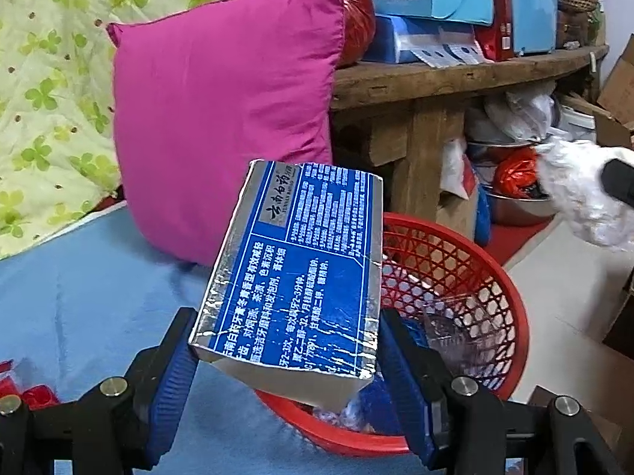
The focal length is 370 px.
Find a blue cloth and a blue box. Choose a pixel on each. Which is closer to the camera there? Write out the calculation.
Blue cloth: pixel (45, 319), depth ~ 47.5 cm
Blue box: pixel (297, 277), depth ~ 11.9 cm
Compare the depths: 11.9 < 47.5
Closer: blue box
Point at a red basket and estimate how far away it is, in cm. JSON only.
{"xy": [478, 283], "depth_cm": 31.2}
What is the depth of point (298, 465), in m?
0.28
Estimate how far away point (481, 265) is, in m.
0.31
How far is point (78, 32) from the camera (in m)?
0.69
